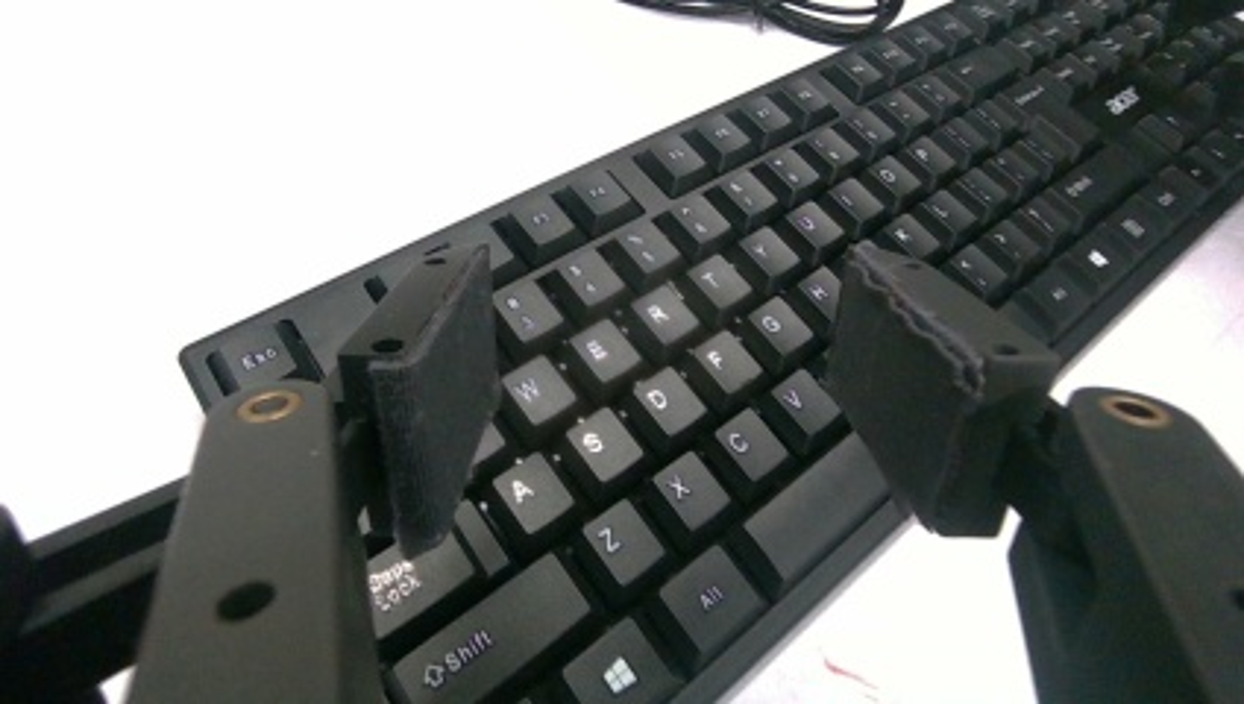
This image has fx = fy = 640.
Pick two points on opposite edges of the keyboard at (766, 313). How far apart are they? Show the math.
True span ≈ 13.3 cm
Endpoints: (679, 123), (875, 550)
Span in pixels = √((875 - 679)² + (550 - 123)²) = 470 px
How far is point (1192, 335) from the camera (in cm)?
21.0
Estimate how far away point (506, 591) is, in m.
0.125
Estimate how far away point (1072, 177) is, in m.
0.212
